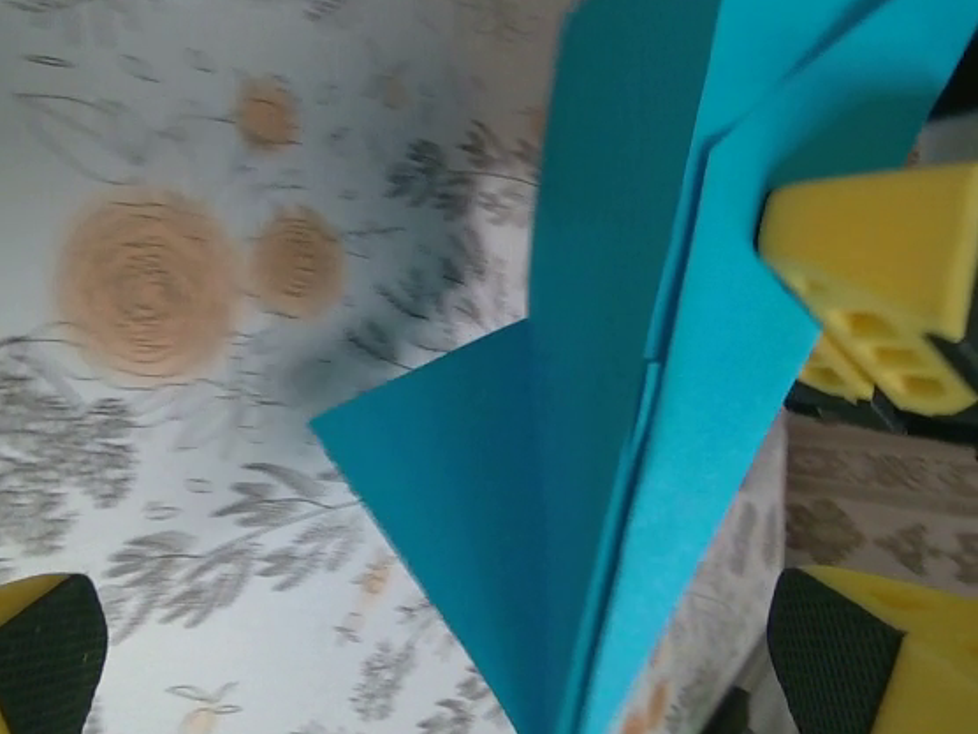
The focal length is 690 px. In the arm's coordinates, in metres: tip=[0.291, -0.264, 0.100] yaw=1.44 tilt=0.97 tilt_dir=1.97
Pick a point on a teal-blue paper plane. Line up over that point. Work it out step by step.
Teal-blue paper plane: at (549, 472)
Going straight down, the gripper lands at: (124, 510)
Offset right in the image ≈ 0.064 m
Offset up in the image ≈ 0.005 m
Image right, in the arm's axes = (cos(yaw), sin(yaw)) = (cos(1.44), sin(1.44)) = (0.130, 0.991)
Image up, in the arm's axes = (-sin(yaw), cos(yaw)) = (-0.991, 0.130)
Move = offset right × image right + offset up × image up = 0.064 × (0.130, 0.991) + 0.005 × (-0.991, 0.130) = (0.003, 0.064) m
Goal = tip + move = (0.291, -0.264) + (0.003, 0.064) = (0.294, -0.200) m
Distance to move = √(0.003² + 0.064²) = 0.064 m
Lined up before moving (within 0.02 m)? 0.064 ≥ 0.02, so no
